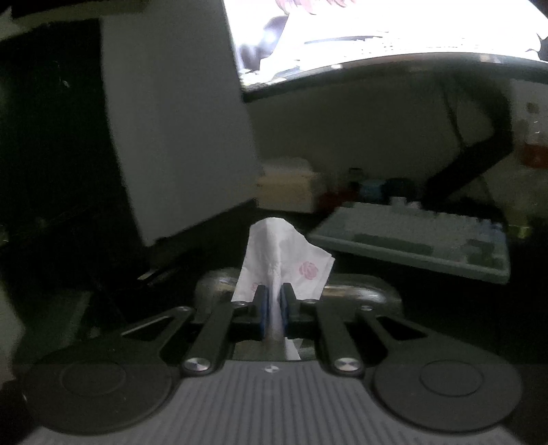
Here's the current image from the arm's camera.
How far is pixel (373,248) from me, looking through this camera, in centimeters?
Somewhere near 33.3 cm.
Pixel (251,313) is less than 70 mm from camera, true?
No
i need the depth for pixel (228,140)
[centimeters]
Approximately 84.0 cm.
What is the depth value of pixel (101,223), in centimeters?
Its depth is about 102.1 cm.
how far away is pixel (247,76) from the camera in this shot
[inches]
Approximately 15.6 in.
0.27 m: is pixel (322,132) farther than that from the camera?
Yes
